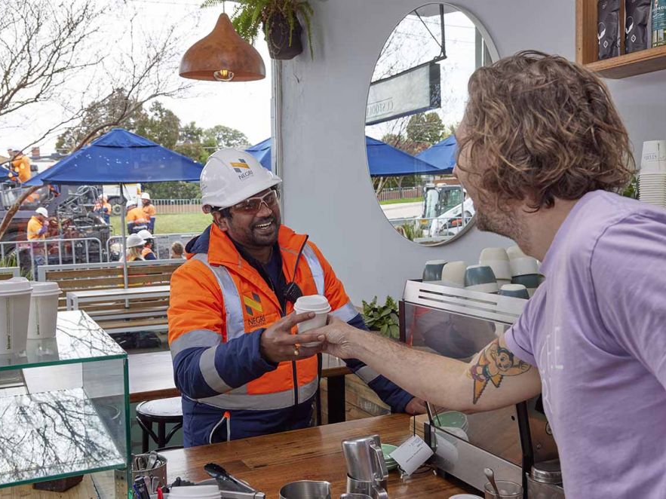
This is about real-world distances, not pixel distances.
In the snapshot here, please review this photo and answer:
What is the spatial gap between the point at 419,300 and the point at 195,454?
0.80 m

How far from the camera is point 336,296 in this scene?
2836 mm

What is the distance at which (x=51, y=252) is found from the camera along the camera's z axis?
5.04m

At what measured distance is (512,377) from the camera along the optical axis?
1.51 metres

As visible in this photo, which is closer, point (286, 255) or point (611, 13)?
point (611, 13)

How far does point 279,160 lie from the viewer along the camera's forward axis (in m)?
5.81

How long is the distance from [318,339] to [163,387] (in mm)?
1613

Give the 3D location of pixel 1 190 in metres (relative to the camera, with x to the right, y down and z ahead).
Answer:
(-2.25, -0.40, 4.81)

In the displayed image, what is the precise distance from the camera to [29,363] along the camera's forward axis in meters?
1.41

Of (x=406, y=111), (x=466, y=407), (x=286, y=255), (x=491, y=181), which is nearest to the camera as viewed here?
(x=491, y=181)

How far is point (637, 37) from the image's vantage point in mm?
2230

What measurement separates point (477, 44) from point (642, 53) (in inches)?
53.8

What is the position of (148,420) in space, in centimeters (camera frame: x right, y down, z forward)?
(-90, 83, 344)

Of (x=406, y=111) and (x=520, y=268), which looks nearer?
(x=520, y=268)

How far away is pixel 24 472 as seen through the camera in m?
1.37

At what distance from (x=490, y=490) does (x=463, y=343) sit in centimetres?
44

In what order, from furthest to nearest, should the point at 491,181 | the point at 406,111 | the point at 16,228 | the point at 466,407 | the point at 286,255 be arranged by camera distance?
1. the point at 16,228
2. the point at 406,111
3. the point at 286,255
4. the point at 466,407
5. the point at 491,181

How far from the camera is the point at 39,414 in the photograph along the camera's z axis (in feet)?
5.28

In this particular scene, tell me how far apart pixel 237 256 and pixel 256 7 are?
282cm

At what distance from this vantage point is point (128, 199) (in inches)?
207

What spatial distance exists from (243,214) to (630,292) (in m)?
1.85

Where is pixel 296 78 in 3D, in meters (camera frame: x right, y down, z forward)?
(-0.29, -1.33, 5.53)

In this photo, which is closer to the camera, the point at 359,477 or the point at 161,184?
the point at 359,477
